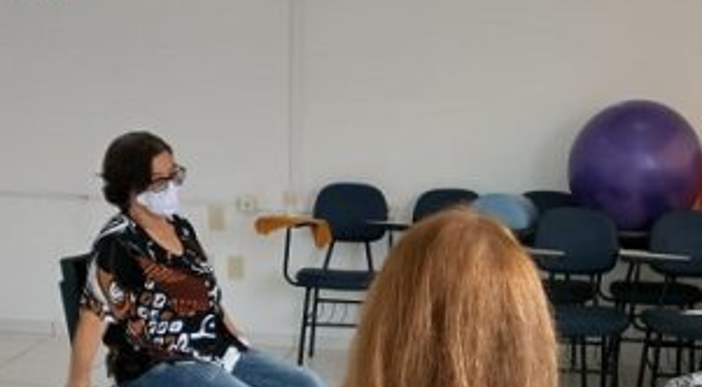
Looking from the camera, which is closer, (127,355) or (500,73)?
(127,355)

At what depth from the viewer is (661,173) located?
177 inches

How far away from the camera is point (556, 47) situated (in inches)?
194

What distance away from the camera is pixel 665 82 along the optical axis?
4.86 meters

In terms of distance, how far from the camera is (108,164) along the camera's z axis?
9.57 feet

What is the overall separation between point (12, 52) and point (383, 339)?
4694 mm

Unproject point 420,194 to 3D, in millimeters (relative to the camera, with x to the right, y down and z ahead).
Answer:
(374, 6, 5061)

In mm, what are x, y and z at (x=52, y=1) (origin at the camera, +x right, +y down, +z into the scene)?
(-1584, -1027, 5242)

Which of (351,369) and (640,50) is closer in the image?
(351,369)

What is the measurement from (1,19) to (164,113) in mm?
1022

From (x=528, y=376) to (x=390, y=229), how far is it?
3827 mm

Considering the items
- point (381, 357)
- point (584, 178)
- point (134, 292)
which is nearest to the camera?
point (381, 357)

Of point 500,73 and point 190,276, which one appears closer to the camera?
point 190,276

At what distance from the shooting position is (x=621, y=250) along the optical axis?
14.4 feet

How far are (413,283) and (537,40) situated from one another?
13.3ft

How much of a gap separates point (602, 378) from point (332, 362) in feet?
4.63

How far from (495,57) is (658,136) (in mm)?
954

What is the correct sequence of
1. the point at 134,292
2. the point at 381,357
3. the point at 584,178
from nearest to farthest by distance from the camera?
the point at 381,357, the point at 134,292, the point at 584,178

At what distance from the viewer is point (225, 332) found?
3.07 metres

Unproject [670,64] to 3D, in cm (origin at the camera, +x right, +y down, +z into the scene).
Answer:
(165, -67, 485)

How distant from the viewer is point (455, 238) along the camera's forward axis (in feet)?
3.59

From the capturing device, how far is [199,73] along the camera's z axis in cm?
516

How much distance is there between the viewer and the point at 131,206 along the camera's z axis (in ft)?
9.57
